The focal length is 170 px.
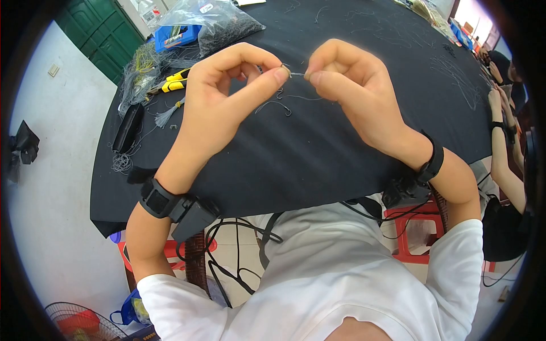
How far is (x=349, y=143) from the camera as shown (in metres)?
0.207

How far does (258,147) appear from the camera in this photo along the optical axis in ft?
0.720

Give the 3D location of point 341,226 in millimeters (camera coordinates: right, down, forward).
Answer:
(135, 107, 308)

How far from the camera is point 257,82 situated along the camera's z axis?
0.109 metres

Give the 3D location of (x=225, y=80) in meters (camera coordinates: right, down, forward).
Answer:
(-0.044, -0.085, 0.143)

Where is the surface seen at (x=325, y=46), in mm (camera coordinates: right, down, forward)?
(43, -100, 109)

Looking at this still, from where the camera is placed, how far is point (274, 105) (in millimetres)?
235

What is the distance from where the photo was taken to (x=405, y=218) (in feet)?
2.237

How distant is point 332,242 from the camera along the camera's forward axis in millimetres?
285

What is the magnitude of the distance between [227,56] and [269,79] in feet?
0.123

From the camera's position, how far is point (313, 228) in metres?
0.314

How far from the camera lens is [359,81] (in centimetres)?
12.2

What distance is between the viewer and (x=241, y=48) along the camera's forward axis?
0.103 m

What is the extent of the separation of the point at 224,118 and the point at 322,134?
143mm
